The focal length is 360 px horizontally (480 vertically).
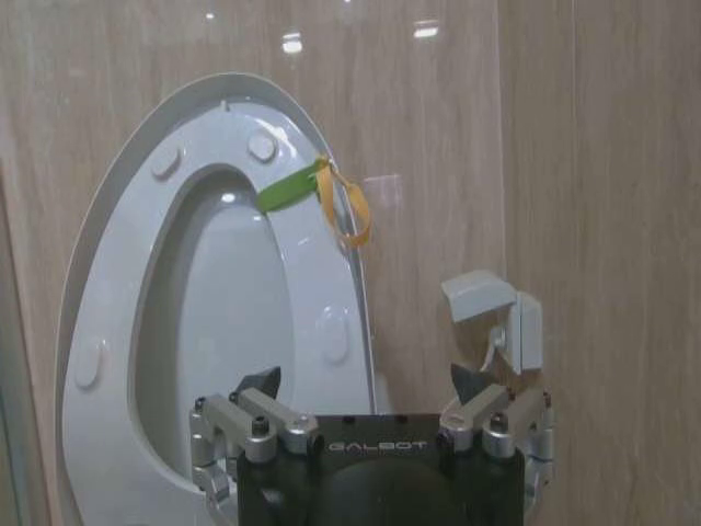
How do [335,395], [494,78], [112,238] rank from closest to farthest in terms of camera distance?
[335,395]
[112,238]
[494,78]

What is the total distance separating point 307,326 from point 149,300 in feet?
0.75

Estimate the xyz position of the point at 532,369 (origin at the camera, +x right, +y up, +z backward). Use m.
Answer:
(0.330, -0.142, -0.651)

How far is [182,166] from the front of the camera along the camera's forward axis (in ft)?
1.51

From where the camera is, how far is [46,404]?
2.494 ft

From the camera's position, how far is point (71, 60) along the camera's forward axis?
73.9 cm

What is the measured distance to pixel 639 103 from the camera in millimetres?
404

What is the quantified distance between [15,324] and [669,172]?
1.15 meters

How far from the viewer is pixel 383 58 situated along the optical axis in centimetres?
70.0

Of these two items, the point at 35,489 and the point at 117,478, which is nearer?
the point at 117,478

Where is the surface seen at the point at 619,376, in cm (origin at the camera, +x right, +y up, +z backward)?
(34.3, -10.6, -45.5)

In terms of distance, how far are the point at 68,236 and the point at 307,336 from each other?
698mm

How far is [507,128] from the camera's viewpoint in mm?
684

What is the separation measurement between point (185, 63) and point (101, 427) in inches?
22.11

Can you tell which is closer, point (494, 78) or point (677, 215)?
point (677, 215)

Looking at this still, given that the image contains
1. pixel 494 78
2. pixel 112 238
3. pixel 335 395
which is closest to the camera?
pixel 335 395

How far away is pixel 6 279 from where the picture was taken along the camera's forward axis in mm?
763

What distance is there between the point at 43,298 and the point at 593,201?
41.39 inches

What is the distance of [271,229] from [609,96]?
45.5cm

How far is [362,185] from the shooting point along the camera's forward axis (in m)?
0.71

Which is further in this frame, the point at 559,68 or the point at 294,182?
the point at 559,68

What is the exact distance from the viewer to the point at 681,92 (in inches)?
13.80

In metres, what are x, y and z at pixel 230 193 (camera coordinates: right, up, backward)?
(-0.165, 0.074, -0.472)
